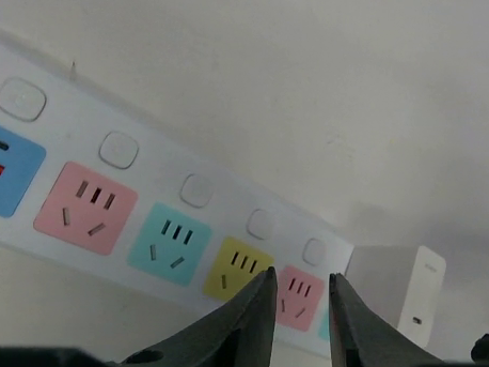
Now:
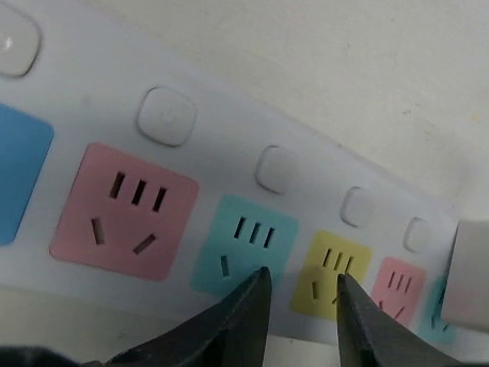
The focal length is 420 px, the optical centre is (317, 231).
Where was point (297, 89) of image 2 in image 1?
[239, 133]
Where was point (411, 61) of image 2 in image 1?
[328, 105]
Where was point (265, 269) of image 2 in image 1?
moved
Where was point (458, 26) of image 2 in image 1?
[365, 76]
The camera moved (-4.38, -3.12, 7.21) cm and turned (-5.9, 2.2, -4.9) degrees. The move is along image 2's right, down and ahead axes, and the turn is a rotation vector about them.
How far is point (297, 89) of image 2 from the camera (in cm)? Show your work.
Match in image 1: (239, 133)
Lens distortion: small
Corrected for the turn = (239, 133) rotated by (5.9, -2.2, 4.9) degrees = (230, 78)
Parallax in x = 230 - 297 = -67 px
Pixels from centre = 230 - 317 = -87 px
Depth = (focal length · move right - pixels from centre · move ahead) / parallax = (420 · (-4.38) - (-87) · 7.21) / (-67) = (-1839.6 - (-627.27)) / (-67) = -1212.33 / (-67) = 18.1 cm
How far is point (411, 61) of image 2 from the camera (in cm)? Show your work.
Match in image 1: (328, 105)
Lens distortion: small
Corrected for the turn = (328, 105) rotated by (5.9, -2.2, 4.9) degrees = (325, 57)
Parallax in x = 325 - 411 = -86 px
Pixels from centre = 325 - 317 = 8 px
Depth = (focal length · move right - pixels from centre · move ahead) / parallax = (420 · (-4.38) - 8 · 7.21) / (-86) = (-1839.6 - 57.68) / (-86) = -1897.28 / (-86) = 22.1 cm
